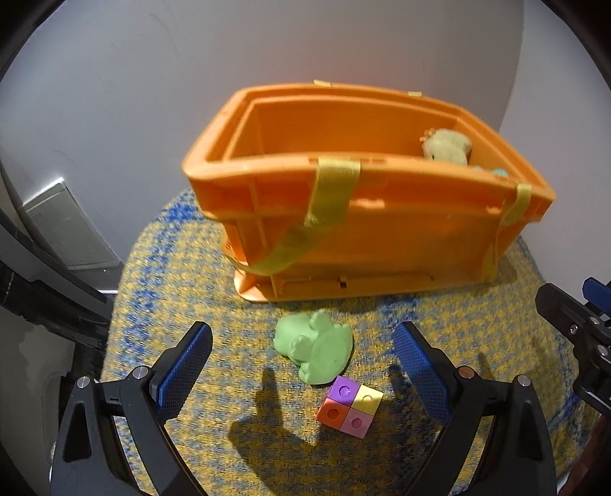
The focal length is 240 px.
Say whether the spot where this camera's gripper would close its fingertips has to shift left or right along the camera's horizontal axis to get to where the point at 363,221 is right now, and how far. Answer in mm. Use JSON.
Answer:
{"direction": "right", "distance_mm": 37}

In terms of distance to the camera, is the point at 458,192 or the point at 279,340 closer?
the point at 458,192

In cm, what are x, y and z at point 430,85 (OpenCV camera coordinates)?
(18.5, -24.9, 23.6)

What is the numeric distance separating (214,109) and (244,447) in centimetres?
38.9

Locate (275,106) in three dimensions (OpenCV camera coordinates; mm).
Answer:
(-30, -161, 213)

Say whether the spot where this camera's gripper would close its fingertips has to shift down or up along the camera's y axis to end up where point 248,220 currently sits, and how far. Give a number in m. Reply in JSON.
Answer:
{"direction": "up", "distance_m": 0.054}

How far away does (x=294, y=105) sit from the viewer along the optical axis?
21.3 centimetres

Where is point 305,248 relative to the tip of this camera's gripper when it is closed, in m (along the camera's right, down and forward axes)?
(0.001, -0.040, 0.012)

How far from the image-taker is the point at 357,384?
0.498ft

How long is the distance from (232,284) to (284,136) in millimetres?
173

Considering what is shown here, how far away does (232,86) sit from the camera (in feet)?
0.801

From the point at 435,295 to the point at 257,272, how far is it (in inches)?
6.84

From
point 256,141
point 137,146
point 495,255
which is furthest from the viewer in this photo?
point 137,146

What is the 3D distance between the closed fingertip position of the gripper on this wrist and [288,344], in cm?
4.2

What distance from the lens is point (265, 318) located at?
0.201 meters

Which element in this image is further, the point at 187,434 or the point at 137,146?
the point at 137,146

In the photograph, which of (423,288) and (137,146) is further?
(137,146)

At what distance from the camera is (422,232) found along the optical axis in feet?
0.496

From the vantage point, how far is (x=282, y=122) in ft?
0.757

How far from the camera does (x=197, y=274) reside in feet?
0.742

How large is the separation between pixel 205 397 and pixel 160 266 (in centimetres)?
15.3

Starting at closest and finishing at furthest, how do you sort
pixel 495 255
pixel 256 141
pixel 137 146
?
pixel 495 255, pixel 256 141, pixel 137 146

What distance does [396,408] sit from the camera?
149 millimetres

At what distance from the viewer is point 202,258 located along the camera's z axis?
23.9 centimetres

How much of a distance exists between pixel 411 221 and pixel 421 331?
4.35 inches

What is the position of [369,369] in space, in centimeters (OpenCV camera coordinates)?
(5.4, 9.3, 17.1)

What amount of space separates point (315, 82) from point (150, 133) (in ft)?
0.882
